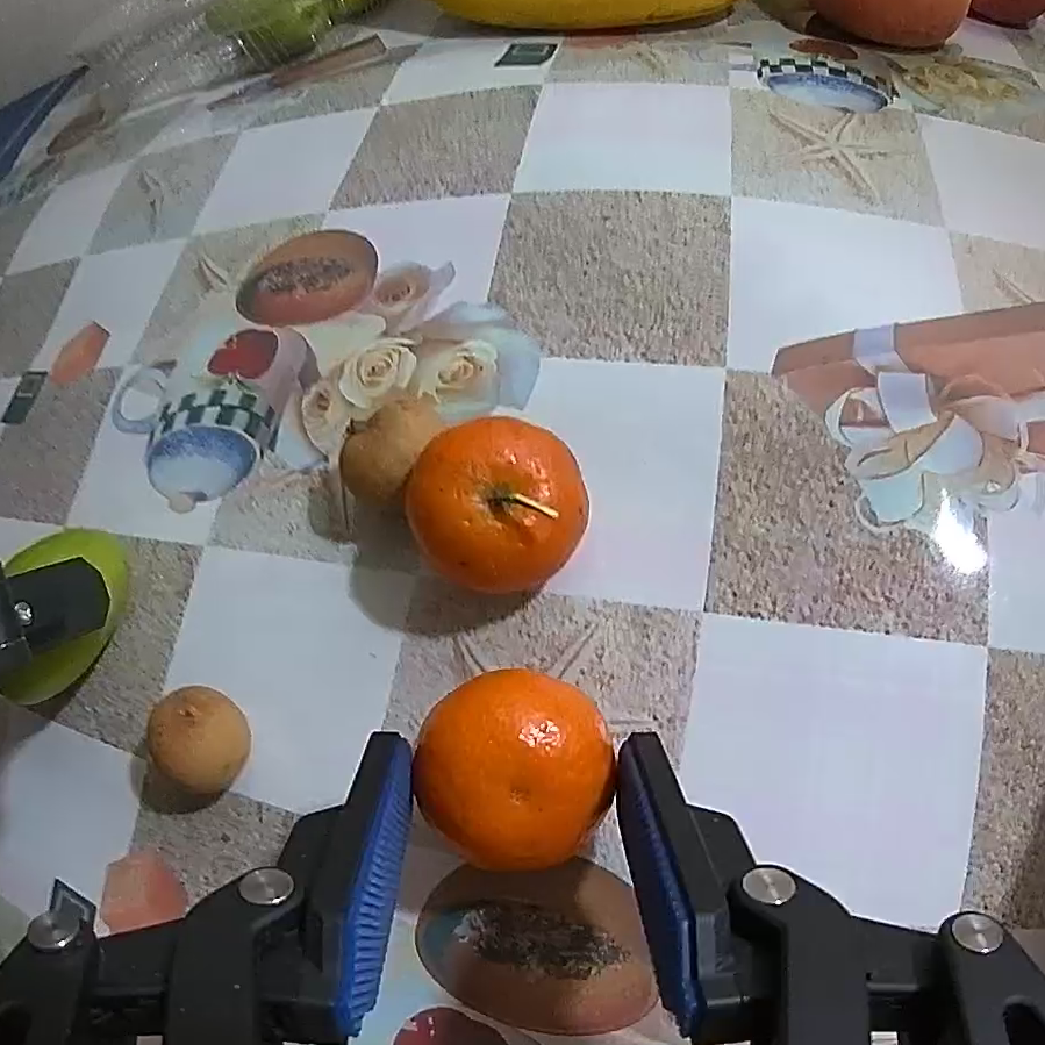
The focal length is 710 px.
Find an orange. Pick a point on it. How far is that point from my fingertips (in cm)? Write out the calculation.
Where the fingertips would meet: at (512, 766), depth ≈ 12.9 cm
Orange: at (513, 759), depth ≈ 11.6 cm
Ahead = object depth - fingertip depth = 11.6 - 12.9 = -1.3 cm
Right of the fingertips ≈ 0.0 cm
Down from the fingertips ≈ -0.5 cm
Straight-line distance = sqrt(ahead^2 + right^2 + down^2) = sqrt((-1.3)^2 + 0.0^2 + (-0.5)^2) = 1.4 cm
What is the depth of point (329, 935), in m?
0.073
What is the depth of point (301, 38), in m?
0.268
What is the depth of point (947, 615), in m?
0.136
